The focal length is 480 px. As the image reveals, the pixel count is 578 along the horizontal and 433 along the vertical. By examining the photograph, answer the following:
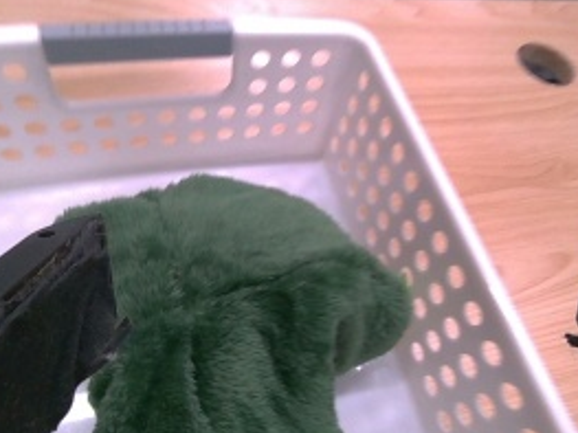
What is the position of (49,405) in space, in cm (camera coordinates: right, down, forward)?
(-3.5, 2.8, 7.0)

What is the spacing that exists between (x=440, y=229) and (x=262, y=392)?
0.091 meters

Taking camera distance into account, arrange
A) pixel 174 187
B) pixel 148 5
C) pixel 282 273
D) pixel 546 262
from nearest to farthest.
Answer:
pixel 282 273
pixel 174 187
pixel 546 262
pixel 148 5

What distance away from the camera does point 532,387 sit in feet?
0.486

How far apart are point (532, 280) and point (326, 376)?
0.167 metres

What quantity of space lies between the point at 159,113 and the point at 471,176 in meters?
0.193

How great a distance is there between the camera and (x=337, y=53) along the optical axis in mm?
232

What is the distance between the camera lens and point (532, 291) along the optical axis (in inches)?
10.36

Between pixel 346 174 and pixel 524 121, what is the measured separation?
6.53 inches

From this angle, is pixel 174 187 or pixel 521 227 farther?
pixel 521 227

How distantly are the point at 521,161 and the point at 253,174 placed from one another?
18.2cm

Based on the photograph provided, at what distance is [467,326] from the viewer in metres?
0.176

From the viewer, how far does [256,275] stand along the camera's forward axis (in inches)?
6.48

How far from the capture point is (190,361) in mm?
148

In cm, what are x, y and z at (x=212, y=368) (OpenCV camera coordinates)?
(-2.4, 4.7, 14.9)

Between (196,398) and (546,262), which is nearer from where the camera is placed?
(196,398)

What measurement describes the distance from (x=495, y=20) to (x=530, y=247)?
22.3cm

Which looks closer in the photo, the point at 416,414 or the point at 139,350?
the point at 139,350

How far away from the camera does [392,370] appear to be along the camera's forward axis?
0.224 metres

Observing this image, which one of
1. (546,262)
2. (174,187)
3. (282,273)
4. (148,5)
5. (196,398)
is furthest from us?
(148,5)

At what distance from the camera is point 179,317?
155mm

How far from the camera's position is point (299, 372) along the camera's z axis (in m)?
0.155

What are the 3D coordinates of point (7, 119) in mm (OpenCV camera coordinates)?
(-125, -43, 214)
